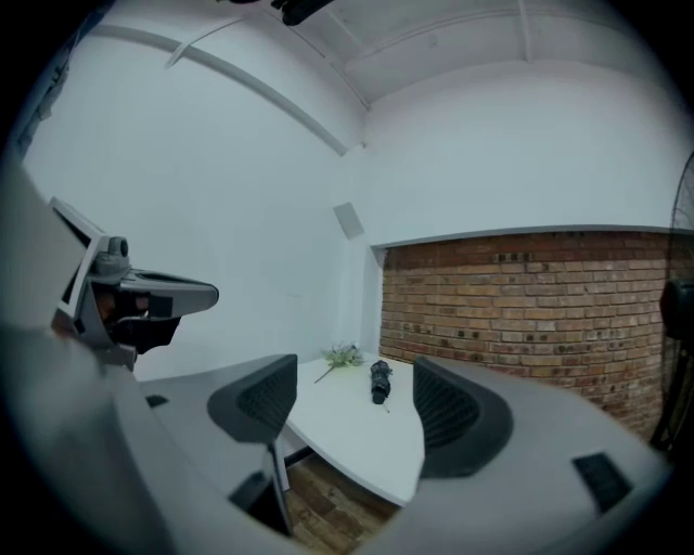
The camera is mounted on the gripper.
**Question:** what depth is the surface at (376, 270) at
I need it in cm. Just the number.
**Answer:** 111.7

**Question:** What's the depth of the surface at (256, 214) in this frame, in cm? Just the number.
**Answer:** 64.1

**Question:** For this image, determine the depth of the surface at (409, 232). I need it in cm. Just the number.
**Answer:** 90.2

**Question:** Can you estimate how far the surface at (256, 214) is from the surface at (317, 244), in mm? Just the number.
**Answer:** 369

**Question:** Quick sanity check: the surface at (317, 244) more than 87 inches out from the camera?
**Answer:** No

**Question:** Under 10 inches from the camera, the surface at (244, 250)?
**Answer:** No

